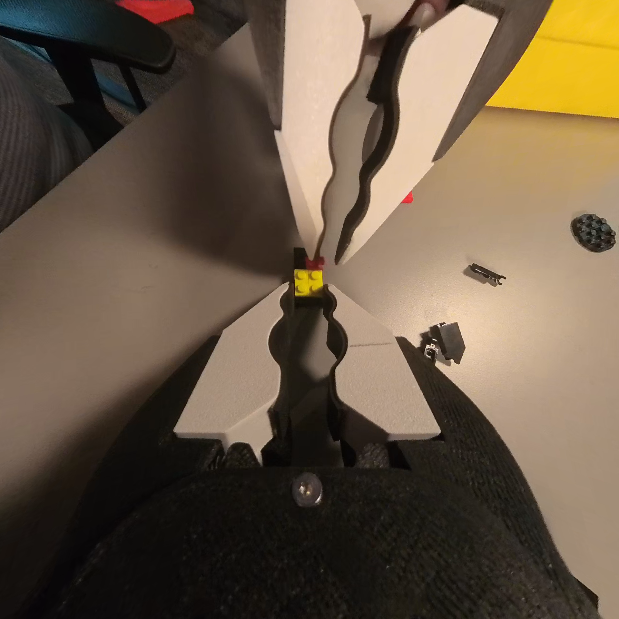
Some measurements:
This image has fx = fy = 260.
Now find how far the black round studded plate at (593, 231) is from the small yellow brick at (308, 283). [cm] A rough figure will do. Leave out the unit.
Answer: 22
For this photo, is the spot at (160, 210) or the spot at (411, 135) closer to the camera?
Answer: spot at (411, 135)
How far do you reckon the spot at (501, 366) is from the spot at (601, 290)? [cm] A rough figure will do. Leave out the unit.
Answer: 11
